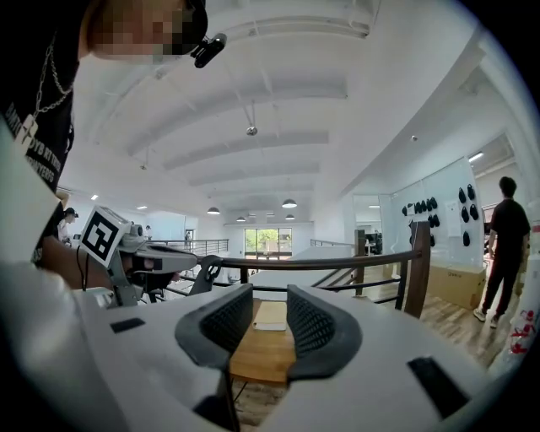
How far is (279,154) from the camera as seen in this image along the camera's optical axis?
357.5 cm

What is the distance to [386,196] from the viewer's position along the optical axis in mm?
2965

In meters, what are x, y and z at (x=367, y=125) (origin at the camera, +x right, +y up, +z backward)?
(1.307, 1.272, -1.234)

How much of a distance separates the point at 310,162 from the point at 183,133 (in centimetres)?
376.7

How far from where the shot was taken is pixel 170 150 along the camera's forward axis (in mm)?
2919

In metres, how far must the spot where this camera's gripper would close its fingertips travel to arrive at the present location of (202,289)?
0.841

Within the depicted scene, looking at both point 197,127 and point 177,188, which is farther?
point 177,188

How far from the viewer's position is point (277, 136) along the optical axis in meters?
2.817

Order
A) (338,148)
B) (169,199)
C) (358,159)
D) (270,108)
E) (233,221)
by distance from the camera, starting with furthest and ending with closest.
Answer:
(233,221) > (169,199) > (338,148) > (270,108) > (358,159)

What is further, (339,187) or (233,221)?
(233,221)

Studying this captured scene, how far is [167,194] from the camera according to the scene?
176.09 inches

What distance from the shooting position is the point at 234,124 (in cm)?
242.0

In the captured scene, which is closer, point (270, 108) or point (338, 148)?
point (270, 108)

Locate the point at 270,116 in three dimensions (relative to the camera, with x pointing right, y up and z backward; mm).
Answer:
(1, 2179, -2274)

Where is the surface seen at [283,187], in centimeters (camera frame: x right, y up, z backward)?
(54.0, 135.4, -530.0)

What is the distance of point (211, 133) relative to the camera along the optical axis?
2606 millimetres

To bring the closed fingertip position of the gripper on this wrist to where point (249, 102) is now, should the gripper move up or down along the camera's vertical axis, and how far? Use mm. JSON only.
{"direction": "up", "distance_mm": 2136}

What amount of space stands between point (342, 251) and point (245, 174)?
12.789ft

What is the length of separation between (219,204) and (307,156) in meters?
4.686

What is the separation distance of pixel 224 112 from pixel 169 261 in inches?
112.24

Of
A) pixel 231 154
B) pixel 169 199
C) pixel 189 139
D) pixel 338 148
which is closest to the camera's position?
pixel 338 148

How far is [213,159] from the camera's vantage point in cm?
357.4

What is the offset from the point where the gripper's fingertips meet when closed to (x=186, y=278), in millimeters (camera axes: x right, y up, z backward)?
(-795, -511, -915)

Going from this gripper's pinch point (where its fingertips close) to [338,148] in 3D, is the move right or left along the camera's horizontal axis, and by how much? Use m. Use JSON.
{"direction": "right", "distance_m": 1.475}

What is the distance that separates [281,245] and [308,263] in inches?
201.34

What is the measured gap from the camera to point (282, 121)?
2400mm

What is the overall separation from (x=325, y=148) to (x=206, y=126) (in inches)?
123.19
